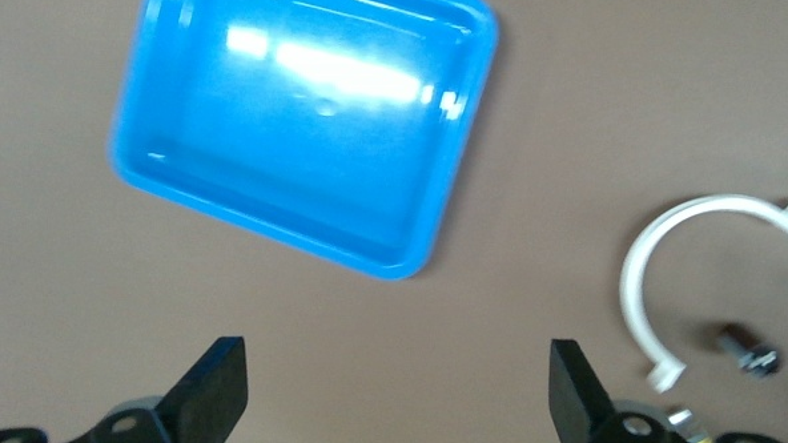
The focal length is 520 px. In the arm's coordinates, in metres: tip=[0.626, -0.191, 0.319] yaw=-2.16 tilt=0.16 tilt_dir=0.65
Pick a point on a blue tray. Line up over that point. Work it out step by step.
Blue tray: at (302, 89)
Going straight down, the gripper lands at: (472, 226)
Error right in the picture: about -0.161 m
Error up in the picture: about 0.132 m
Picture right, in the arm's axes = (cos(yaw), sin(yaw)) = (cos(-2.16), sin(-2.16)) = (-0.556, -0.831)
Picture up, in the arm's axes = (-sin(yaw), cos(yaw)) = (0.831, -0.556)
Move = error right * picture right + error up * picture up = -0.161 * (-0.556, -0.831) + 0.132 * (0.831, -0.556) = (0.199, 0.060) m
Goal = tip + move = (0.626, -0.191) + (0.199, 0.060) = (0.825, -0.131) m
Length of the move = sqrt(0.199^2 + 0.060^2) = 0.208 m
Lined up to begin with (within 0.02 m)? 0.208 >= 0.02, so no
